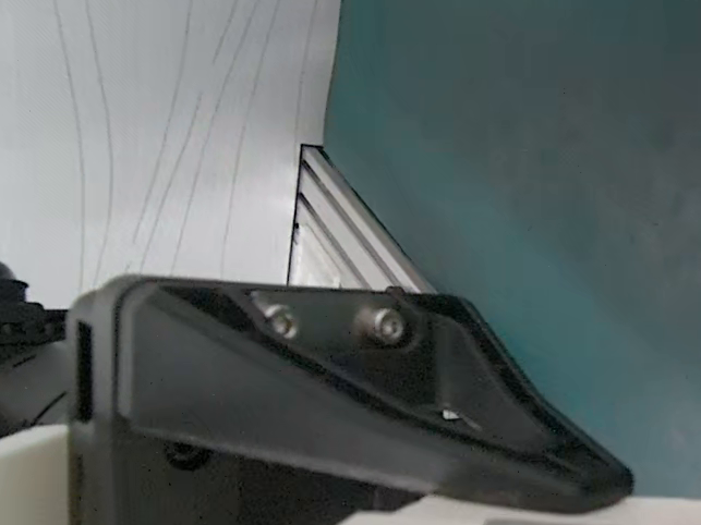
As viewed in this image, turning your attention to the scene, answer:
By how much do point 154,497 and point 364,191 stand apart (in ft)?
1.685

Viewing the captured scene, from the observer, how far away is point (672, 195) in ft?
1.066

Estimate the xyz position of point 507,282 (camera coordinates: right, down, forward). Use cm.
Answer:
(9.3, 0.9, 45.4)

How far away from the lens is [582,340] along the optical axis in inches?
15.15

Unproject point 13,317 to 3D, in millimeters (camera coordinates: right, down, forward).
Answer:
(-67, 14, 200)

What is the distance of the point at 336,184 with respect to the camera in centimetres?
69.7

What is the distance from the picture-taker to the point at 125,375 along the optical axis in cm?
13.6

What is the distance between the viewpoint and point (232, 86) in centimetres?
70.9

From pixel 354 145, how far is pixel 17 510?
0.526 metres

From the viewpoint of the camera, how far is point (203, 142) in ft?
2.391

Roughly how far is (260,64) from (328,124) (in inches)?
2.52

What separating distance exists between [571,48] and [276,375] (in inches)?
12.78

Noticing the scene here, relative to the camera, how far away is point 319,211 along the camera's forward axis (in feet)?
2.389

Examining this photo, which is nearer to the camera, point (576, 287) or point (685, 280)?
point (685, 280)

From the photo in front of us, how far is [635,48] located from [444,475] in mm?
300

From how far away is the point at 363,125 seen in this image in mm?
639

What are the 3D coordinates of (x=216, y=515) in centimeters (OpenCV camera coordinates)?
(-2.2, 4.2, 14.2)

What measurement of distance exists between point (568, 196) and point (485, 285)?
3.84 inches

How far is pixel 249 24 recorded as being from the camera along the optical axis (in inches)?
27.01
